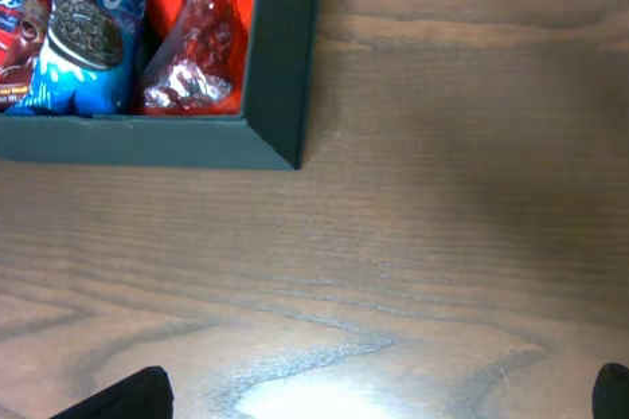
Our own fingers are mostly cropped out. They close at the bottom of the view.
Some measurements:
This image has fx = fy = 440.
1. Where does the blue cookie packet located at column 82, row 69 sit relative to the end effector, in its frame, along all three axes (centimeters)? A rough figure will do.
15 centimeters left; 6 centimeters up; 16 centimeters forward
